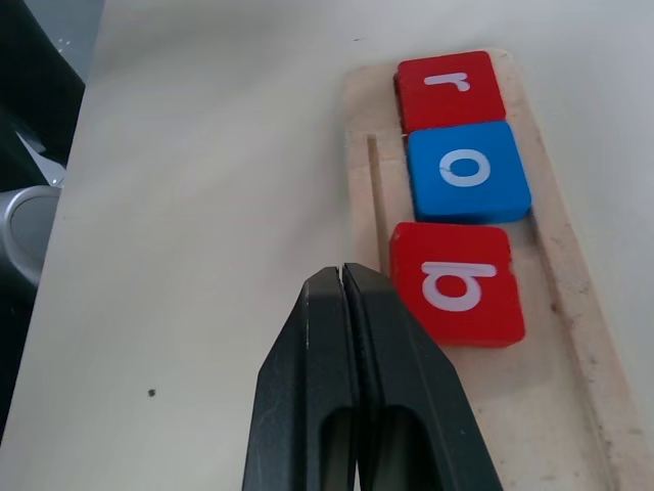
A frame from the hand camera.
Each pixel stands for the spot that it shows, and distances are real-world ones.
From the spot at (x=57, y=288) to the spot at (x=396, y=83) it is 0.143 m.
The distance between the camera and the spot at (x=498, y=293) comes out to 0.102 m.
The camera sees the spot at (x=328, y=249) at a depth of 0.132 m.
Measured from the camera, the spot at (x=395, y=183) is 0.130 m away.
